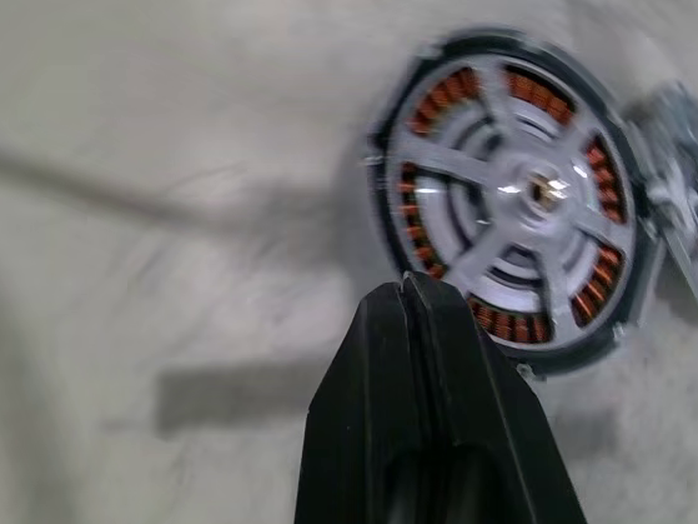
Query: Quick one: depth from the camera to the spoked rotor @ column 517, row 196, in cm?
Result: 13.1 centimetres.
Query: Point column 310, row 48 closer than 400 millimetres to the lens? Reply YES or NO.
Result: YES
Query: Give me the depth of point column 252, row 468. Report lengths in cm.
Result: Looks like 11.8 centimetres.
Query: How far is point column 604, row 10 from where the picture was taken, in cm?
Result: 19.4 centimetres.
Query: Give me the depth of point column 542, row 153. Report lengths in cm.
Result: It's about 14.1 centimetres away.
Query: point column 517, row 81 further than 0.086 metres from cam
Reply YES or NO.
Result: YES
